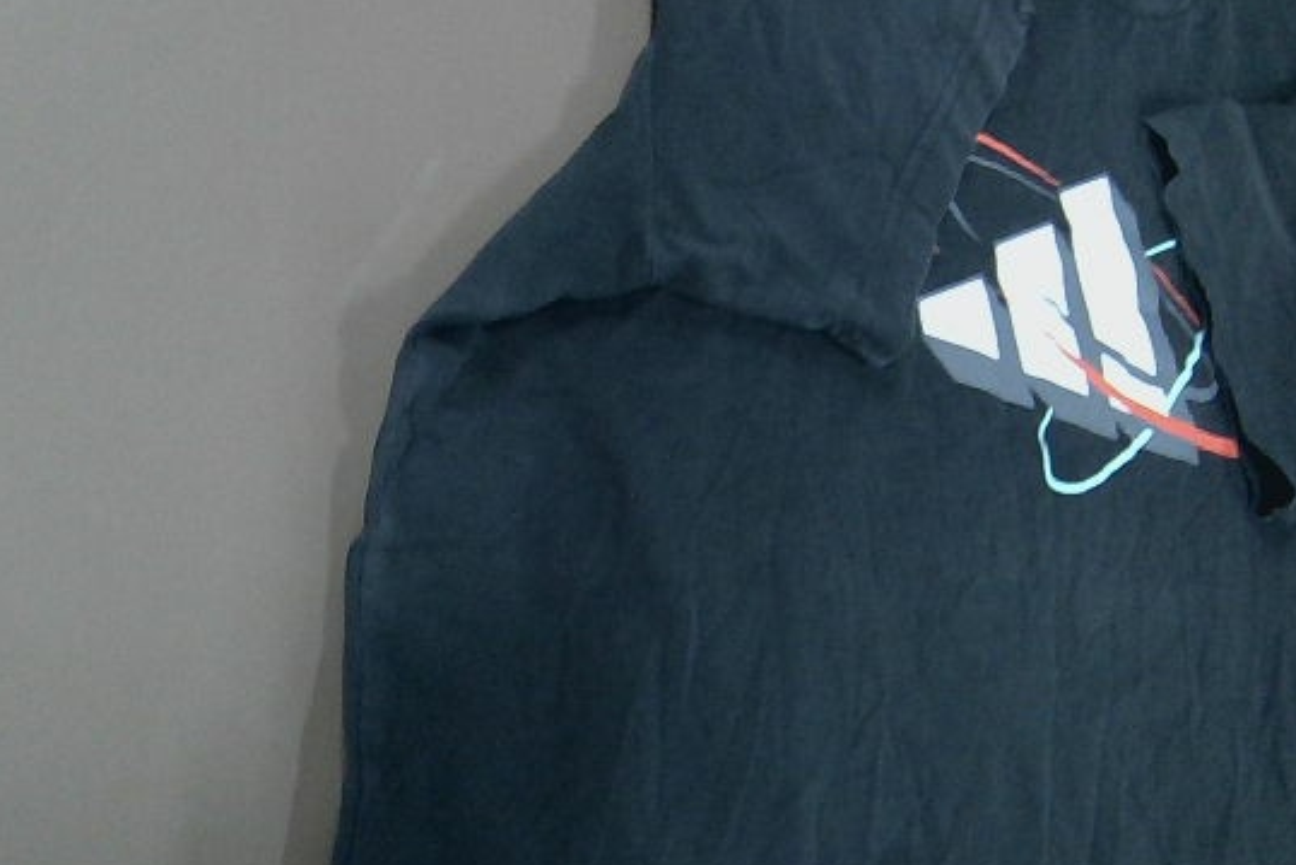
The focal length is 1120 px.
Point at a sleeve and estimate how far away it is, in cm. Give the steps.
Position in the image: (1263, 193)
Edge pixels: (1256, 104), (1256, 487)
Size in pixels = 487 - 104 = 383 px
True size ≈ 16.7 cm
Depth = focal length × true size / size in pixels = 1120 × 16.7 / 383 = 48.8 cm
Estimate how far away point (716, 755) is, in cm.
33.2
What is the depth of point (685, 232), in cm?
34.8
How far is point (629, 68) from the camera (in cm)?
38.3
